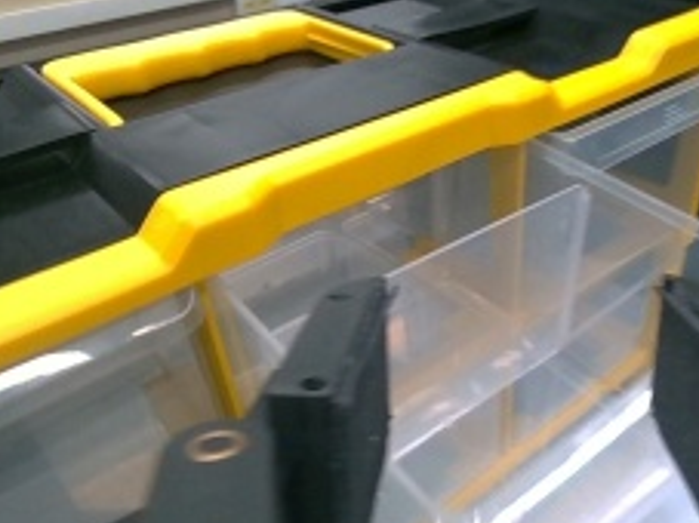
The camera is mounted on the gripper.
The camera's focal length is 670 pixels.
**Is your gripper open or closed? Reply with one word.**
Open

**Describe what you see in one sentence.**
Two dark gripper fingers are in front of a black and yellow storage organizer with clear plastic drawers.

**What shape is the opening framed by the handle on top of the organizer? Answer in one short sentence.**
The opening is roughly rectangular.

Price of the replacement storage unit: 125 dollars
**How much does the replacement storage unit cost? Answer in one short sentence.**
The replacement storage unit costs 125 dollars.

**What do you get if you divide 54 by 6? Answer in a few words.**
The result is 9.

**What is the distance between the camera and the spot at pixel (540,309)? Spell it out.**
Twenty-two centimetres

